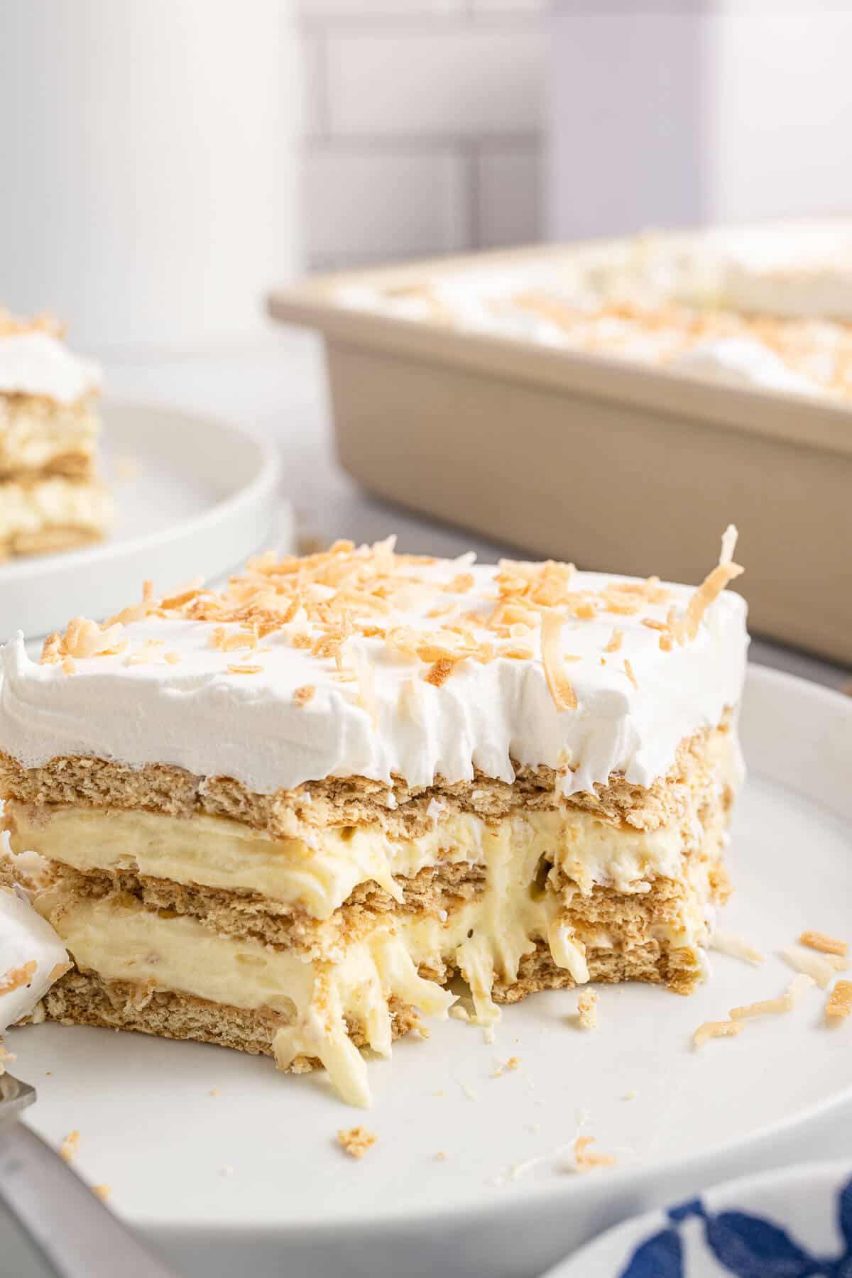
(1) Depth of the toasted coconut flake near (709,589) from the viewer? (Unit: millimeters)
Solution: About 276 mm.
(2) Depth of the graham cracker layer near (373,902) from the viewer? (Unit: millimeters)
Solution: About 262 mm.
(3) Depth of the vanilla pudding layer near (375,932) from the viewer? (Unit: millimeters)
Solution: About 262 mm.
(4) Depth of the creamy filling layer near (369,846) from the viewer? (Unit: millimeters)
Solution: About 258 mm.
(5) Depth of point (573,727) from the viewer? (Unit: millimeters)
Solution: About 257 mm.
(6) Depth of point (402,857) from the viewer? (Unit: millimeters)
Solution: About 262 mm.
